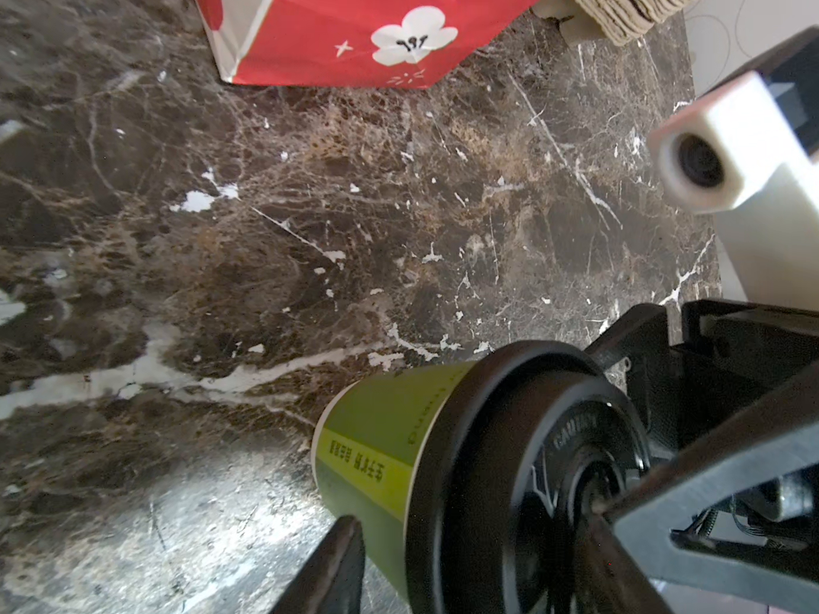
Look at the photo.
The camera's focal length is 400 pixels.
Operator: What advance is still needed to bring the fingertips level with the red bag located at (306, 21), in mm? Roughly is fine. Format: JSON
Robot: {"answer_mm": 100}
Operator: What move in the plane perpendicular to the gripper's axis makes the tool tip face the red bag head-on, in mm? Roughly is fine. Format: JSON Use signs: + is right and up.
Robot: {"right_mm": -54, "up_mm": 110}
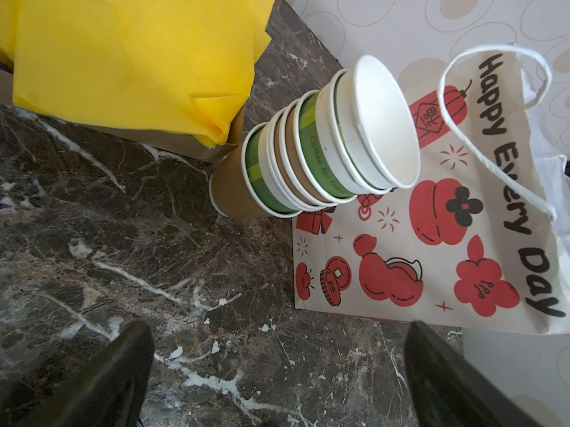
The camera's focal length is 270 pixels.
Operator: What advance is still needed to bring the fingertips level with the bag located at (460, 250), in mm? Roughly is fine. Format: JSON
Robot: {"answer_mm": 115}
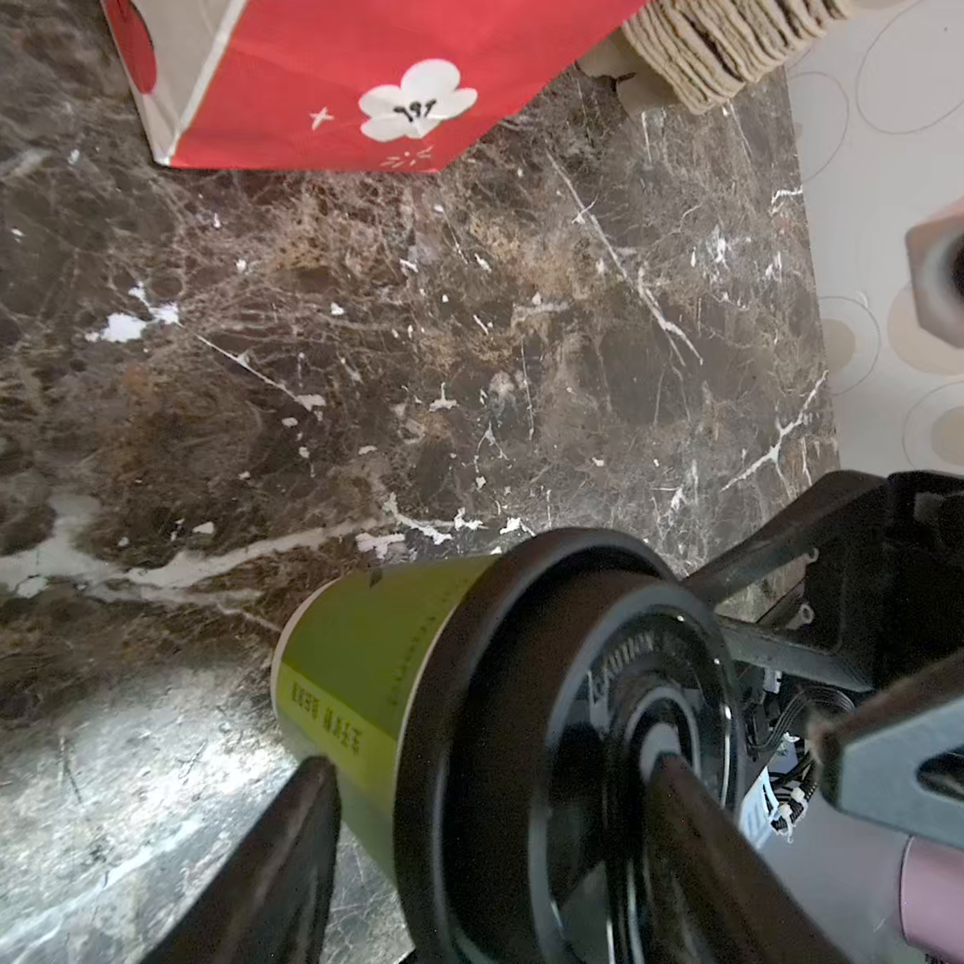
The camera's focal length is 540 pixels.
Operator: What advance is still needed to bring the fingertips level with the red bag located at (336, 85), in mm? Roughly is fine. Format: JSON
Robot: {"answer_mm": 106}
